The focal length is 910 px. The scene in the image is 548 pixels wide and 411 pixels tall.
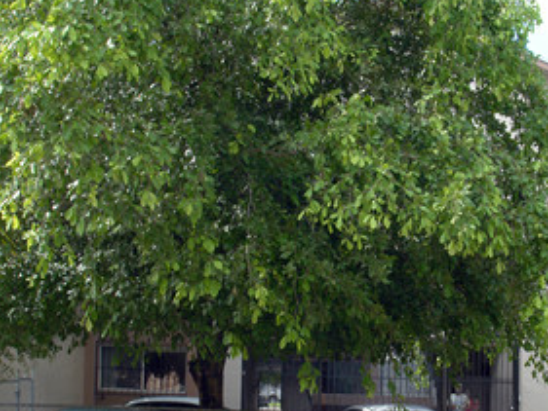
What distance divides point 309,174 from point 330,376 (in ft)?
41.2

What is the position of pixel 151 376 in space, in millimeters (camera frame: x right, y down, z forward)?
(-2475, 3484, 18576)

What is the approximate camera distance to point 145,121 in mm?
6685

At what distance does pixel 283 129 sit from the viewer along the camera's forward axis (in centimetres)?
751

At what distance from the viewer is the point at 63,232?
6787 millimetres

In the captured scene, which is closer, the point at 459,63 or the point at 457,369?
the point at 459,63

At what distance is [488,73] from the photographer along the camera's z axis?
7521 millimetres

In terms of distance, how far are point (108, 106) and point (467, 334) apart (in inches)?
140

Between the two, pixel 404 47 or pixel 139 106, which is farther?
pixel 404 47

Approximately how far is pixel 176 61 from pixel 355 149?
150 cm

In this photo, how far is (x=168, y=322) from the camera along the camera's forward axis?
8.07 meters

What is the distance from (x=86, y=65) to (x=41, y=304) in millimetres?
3374

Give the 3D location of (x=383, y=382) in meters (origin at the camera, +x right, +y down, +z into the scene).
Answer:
(2.32, 3.78, 19.11)

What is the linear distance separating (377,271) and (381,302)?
1.32 m

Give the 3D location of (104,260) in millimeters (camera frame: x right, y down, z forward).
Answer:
(-1424, 468, 7847)

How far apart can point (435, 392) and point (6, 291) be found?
479 inches

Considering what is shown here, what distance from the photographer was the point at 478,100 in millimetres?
7953

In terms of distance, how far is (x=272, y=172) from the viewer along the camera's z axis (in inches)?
285

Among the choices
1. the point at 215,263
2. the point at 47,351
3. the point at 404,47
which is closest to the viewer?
the point at 215,263

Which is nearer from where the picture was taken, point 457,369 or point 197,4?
point 197,4

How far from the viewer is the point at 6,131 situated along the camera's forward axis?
620 centimetres

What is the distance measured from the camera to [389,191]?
619cm

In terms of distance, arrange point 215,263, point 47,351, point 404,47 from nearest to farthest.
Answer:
point 215,263 < point 404,47 < point 47,351
